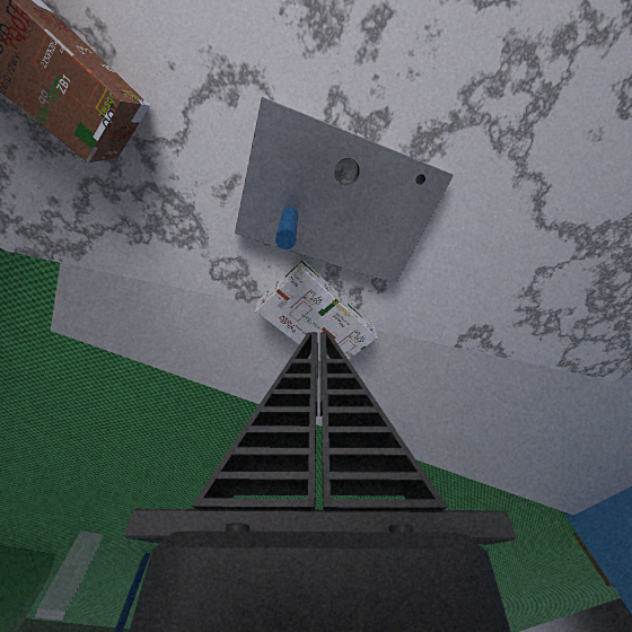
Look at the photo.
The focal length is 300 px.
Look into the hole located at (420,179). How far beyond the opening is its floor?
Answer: Around 0.01m
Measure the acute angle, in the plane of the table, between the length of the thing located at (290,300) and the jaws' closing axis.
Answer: Around 46°
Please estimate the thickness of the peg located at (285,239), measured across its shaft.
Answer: Around 0.01m
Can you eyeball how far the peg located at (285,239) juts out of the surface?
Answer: Around 0.06m
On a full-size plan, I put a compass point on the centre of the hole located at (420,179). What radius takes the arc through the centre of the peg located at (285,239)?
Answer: Around 0.09m
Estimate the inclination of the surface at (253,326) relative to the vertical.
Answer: Around 90°
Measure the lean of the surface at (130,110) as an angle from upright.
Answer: Around 0°
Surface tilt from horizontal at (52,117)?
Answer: Around 0°
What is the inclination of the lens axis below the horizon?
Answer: Around 58°
